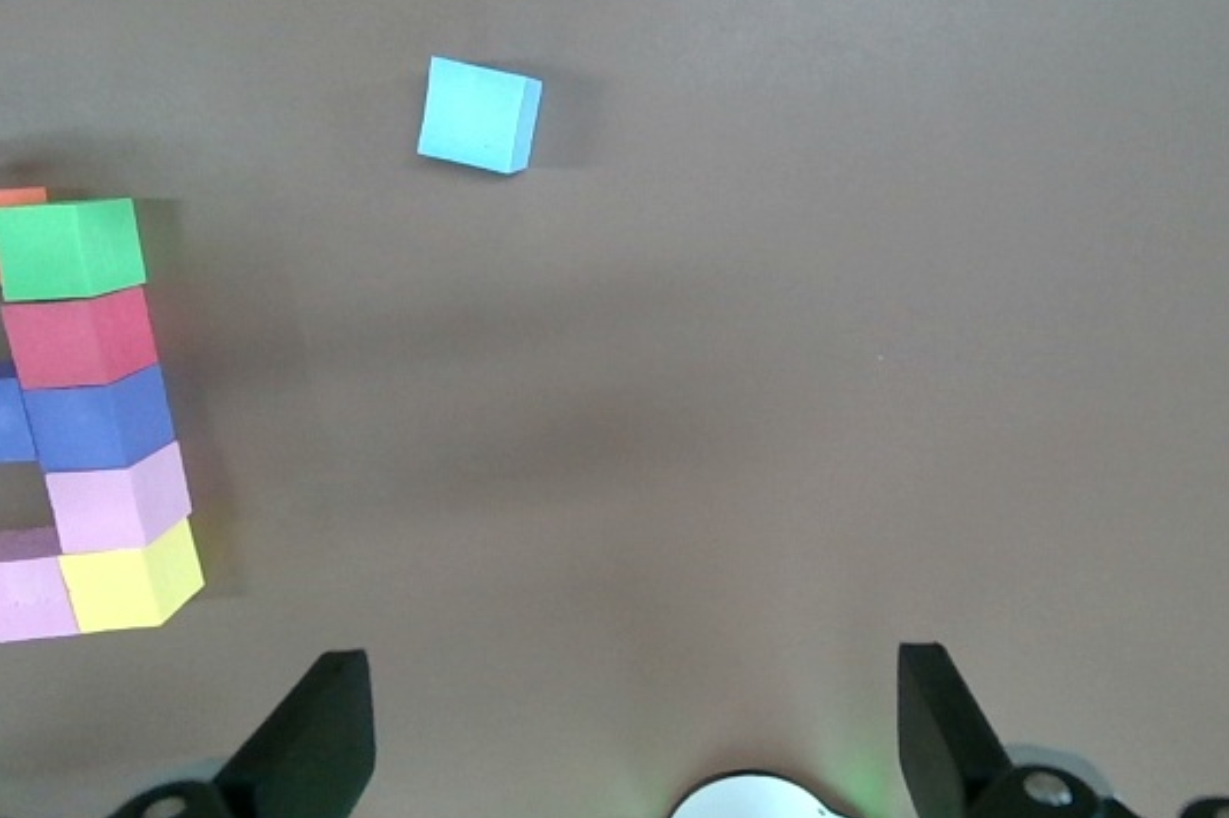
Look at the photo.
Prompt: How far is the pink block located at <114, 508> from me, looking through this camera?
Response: ~618 millimeters

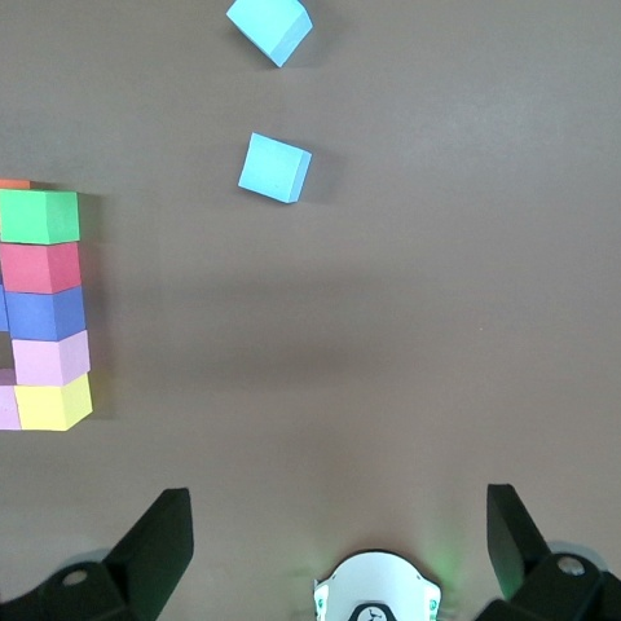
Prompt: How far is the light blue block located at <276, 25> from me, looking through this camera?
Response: ~522 millimeters

